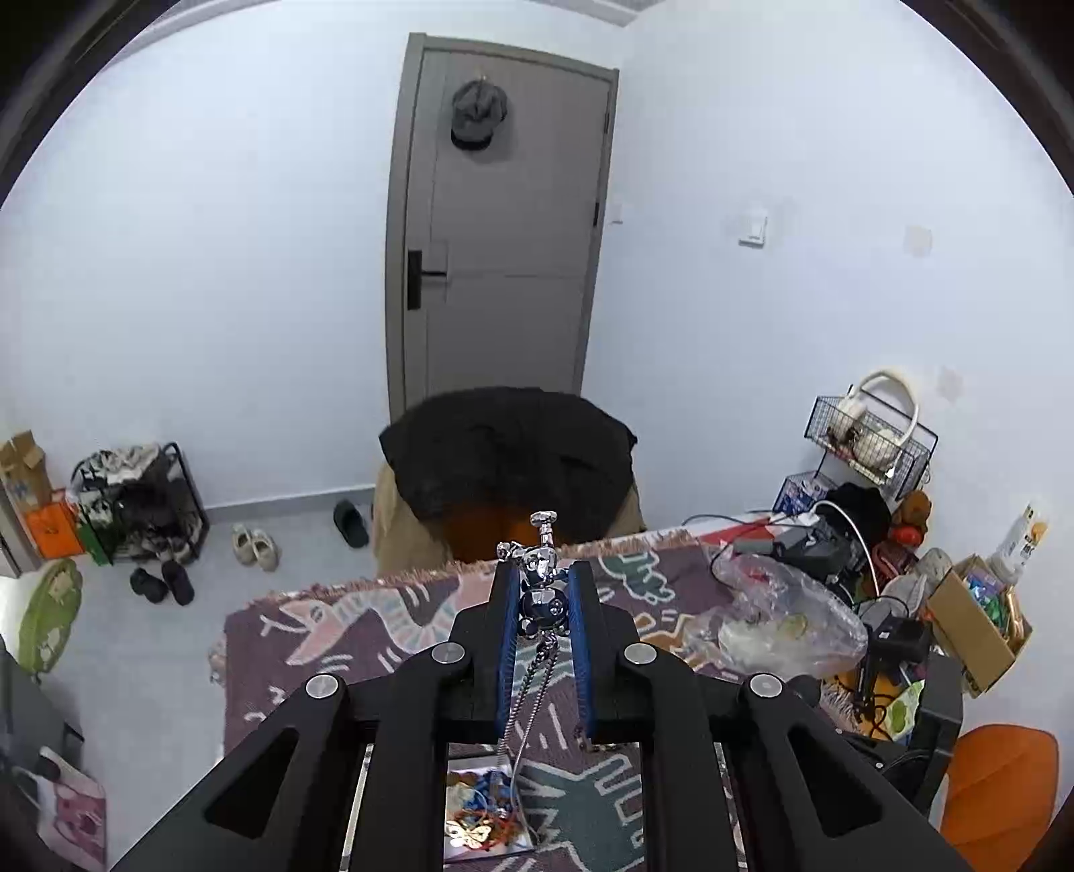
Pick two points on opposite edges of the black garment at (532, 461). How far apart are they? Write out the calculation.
Actual size ≈ 48.8 cm
Endpoints: (380, 440), (632, 476)
Size in the image = sqrt((632 - 380)^2 + (476 - 440)^2) = 255 px
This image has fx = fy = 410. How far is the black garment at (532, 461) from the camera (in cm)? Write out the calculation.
Depth = focal length * actual size / size in the image = 410 * 48.8 / 255 = 78.5 cm
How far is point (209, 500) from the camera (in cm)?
146.4
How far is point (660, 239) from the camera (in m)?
1.23
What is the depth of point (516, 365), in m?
1.77
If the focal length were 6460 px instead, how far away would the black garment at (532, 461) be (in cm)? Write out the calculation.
Depth = focal length * actual size / size in the image = 6460 * 48.8 / 255 = 1236.3 cm
